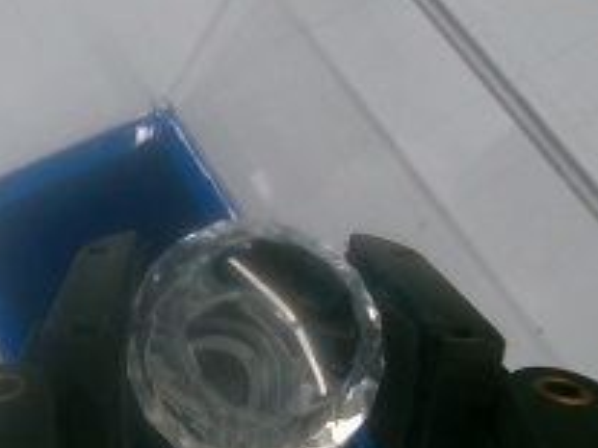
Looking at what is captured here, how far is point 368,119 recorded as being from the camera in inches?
9.84

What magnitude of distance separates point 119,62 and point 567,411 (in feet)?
0.66

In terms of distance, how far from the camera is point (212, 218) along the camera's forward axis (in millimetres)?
197

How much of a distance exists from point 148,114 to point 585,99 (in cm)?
18.5

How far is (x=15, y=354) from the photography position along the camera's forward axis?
0.533 ft

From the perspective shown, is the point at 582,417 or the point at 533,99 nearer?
the point at 582,417

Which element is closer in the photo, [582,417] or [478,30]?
[582,417]

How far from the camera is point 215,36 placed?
24.6 centimetres

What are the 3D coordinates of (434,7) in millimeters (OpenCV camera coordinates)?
(55, -91, 284)

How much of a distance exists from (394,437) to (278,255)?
1.15 inches

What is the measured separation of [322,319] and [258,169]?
14.4 cm

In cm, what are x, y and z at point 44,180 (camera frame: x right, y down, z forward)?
(-7.8, -1.4, 18.6)

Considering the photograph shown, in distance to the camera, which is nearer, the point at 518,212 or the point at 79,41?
the point at 79,41

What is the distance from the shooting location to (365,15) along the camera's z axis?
27.2 cm

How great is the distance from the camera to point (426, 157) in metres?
0.25

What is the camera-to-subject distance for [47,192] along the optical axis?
185mm

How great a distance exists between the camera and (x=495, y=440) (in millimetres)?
77
